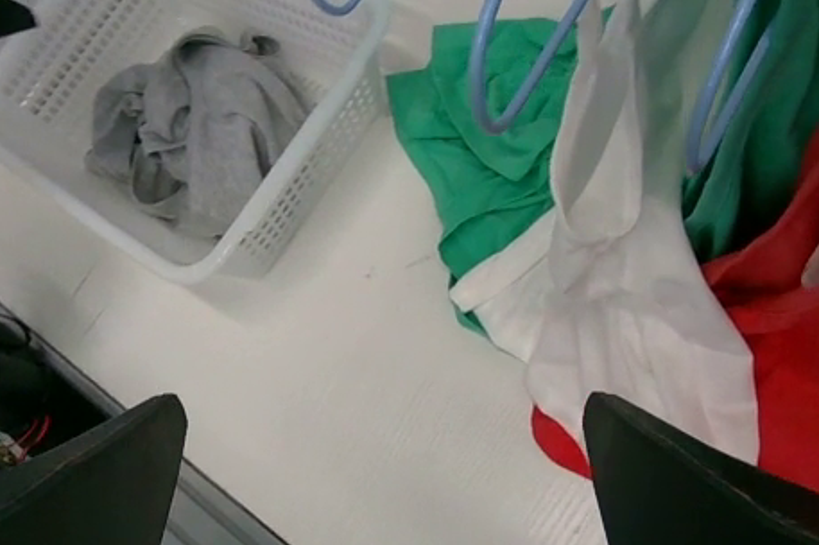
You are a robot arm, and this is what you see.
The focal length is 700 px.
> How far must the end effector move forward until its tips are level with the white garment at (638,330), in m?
0.169 m
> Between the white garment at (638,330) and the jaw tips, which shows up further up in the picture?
the white garment at (638,330)
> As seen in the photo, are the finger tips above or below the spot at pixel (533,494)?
above
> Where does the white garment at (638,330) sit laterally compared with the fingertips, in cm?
right by 14.3 cm
